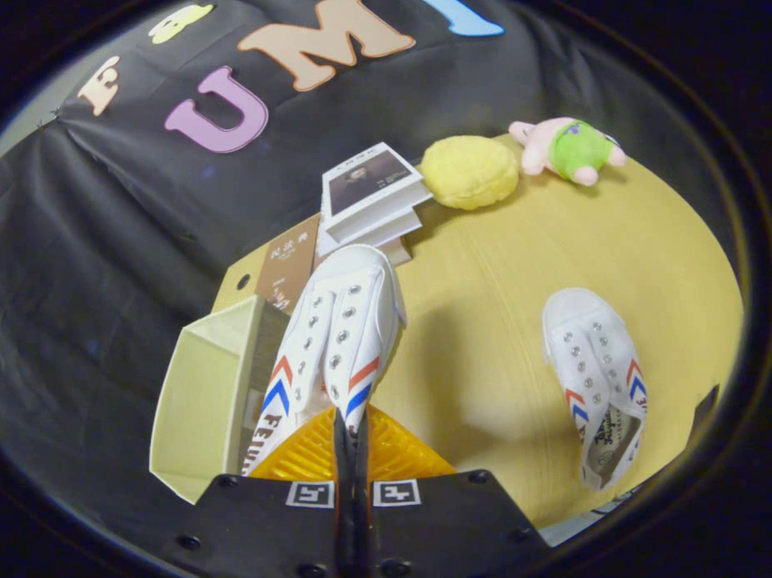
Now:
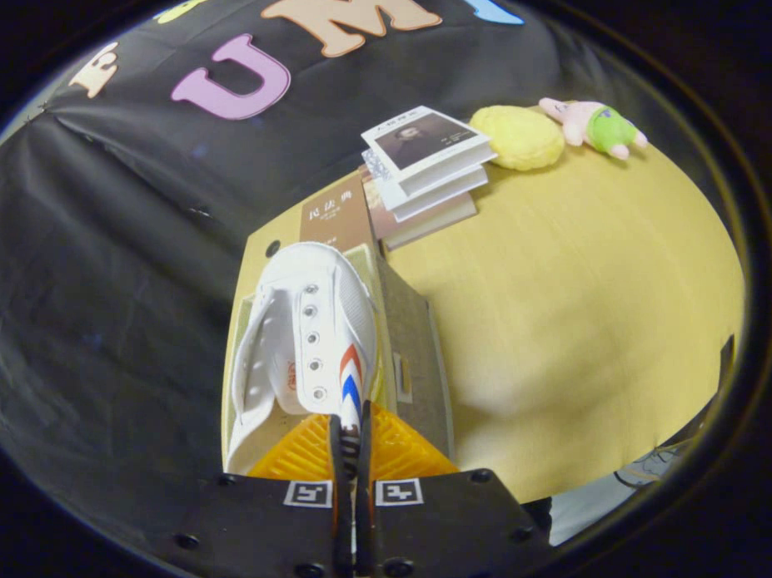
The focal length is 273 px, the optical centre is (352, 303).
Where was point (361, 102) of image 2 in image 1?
[335, 136]
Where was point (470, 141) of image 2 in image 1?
[400, 183]
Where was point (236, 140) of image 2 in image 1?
[222, 172]
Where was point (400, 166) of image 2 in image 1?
[334, 211]
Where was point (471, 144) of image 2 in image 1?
[400, 186]
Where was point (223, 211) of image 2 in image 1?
[208, 240]
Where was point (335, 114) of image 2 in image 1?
[310, 150]
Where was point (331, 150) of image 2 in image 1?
[308, 186]
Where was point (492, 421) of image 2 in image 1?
hidden
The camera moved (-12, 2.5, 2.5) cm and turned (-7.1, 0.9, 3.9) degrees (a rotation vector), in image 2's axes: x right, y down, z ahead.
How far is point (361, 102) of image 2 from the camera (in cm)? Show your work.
Match in image 1: (335, 136)
Lens distortion: too large to triangulate
Estimated depth ≈ 53.8 cm
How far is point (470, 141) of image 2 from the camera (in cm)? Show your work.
Match in image 1: (400, 183)
Lens distortion: too large to triangulate
Estimated depth ≈ 30.5 cm
